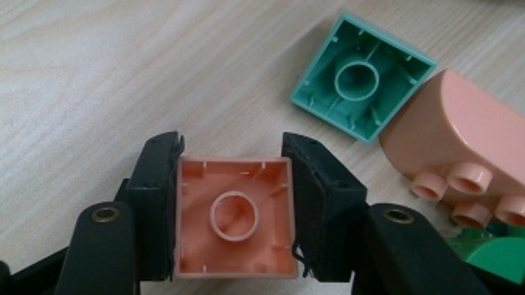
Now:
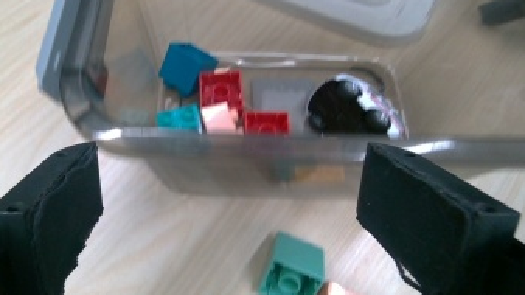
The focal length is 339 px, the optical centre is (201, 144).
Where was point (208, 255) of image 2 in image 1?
[209, 40]
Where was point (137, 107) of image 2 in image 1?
out of view
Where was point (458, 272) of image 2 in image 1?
on the gripper
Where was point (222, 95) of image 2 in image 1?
out of view
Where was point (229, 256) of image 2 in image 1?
[244, 47]
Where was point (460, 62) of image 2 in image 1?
out of view
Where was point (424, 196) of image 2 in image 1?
on the gripper
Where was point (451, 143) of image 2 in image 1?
out of view
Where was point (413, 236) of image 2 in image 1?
on the gripper
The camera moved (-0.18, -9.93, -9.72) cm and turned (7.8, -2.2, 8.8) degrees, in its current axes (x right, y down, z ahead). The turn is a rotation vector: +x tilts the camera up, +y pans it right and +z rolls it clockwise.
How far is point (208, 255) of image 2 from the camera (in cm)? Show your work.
In image 1: (209, 40)
Lens distortion: small
With the camera's turn undone = (209, 40) rotated by (-7.8, 2.2, -8.8) degrees = (209, 88)
Disparity in y = 88 − 255 = -167 px
Pixels from centre = 88 − 144 = -56 px
Depth = (focal length × move down − pixels from centre × move ahead) / disparity = (339 × (-9.93) − (-56) × (-9.72)) / (-167) = (-3366.27 − 544.32) / (-167) = -3910.59 / (-167) = 23.4 cm
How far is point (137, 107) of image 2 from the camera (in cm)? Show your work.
In image 1: out of view, so can't triangulate
Depth by eye ≈ 21.8 cm
